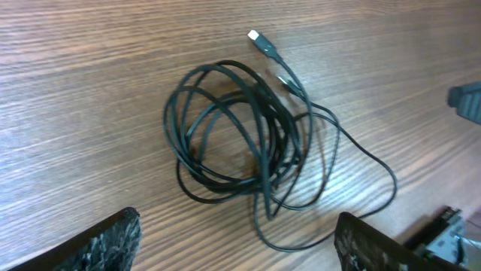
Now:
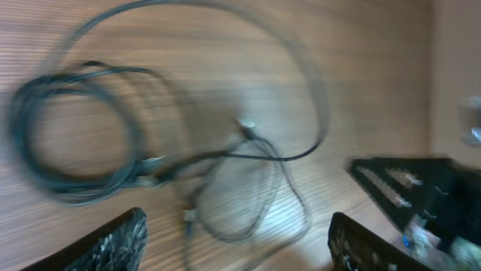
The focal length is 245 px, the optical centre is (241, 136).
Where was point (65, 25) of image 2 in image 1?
out of view
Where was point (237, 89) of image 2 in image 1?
[272, 34]
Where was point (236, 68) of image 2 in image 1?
[268, 8]
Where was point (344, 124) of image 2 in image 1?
[408, 66]
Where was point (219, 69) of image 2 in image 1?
[249, 12]
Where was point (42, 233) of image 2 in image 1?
[86, 206]
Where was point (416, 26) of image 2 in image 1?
out of view
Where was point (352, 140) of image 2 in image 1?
[419, 85]
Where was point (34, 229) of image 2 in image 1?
[78, 202]
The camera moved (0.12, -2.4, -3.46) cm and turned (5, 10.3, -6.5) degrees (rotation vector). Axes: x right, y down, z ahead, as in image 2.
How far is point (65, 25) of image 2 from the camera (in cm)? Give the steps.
In image 1: out of view, so can't triangulate
Depth ≈ 19.3 cm
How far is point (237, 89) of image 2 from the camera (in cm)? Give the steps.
In image 1: (272, 34)
Lens distortion: small
Corrected for the turn = (272, 34) rotated by (-5, -10.3, 6.5) degrees = (237, 61)
Parallax in y = 61 - 89 = -28 px
Pixels from centre = 61 - 136 = -75 px
Depth = (focal length * move down - pixels from centre * move ahead) / parallax = (245 * (-2.4) - (-75) * (-3.46)) / (-28) = (-588 - 259.5) / (-28) = -847.5 / (-28) = 30.3 cm
